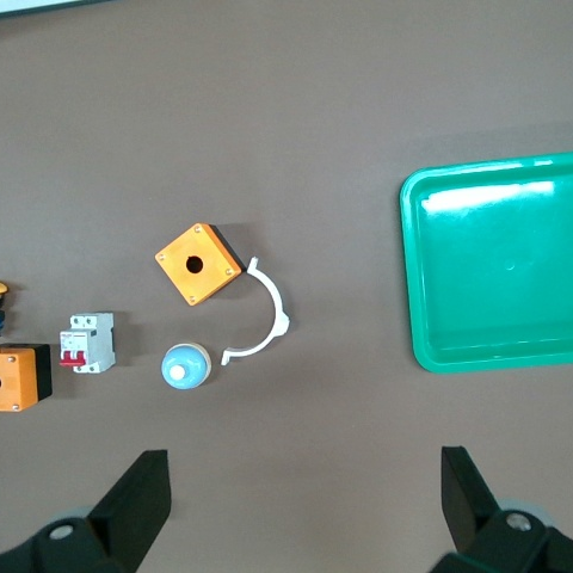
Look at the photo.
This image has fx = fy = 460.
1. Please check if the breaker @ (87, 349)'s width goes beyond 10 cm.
no
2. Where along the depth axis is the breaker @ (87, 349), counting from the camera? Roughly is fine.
Roughly 59 cm.
